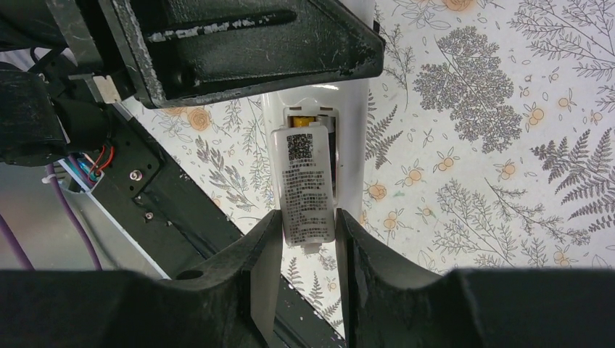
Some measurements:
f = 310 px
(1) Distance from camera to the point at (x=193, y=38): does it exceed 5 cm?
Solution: Yes
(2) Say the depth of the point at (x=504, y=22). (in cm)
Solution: 30.4 cm
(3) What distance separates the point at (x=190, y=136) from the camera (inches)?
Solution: 15.0 in
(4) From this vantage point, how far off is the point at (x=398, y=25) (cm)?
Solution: 32.2 cm
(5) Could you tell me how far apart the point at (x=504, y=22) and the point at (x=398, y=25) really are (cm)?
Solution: 10.1 cm
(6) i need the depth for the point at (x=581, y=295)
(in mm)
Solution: 32 mm
